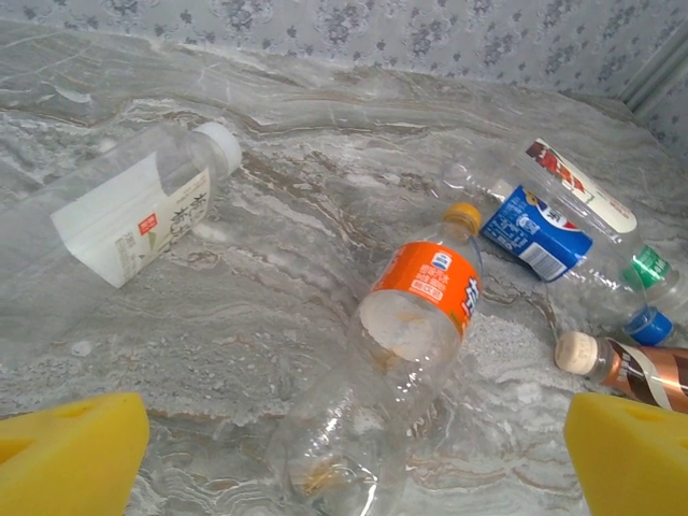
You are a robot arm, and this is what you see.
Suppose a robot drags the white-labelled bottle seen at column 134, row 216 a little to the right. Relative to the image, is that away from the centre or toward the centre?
toward the centre

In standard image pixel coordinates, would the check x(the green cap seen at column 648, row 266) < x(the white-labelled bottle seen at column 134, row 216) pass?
no

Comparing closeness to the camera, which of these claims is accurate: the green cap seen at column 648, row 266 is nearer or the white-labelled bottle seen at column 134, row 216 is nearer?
the white-labelled bottle is nearer

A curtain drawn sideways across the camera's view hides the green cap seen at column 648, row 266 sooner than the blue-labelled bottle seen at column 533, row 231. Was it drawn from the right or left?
right

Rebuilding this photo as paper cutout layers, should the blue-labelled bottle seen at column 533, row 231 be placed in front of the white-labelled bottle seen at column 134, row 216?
no

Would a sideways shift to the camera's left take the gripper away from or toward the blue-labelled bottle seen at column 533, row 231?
away from

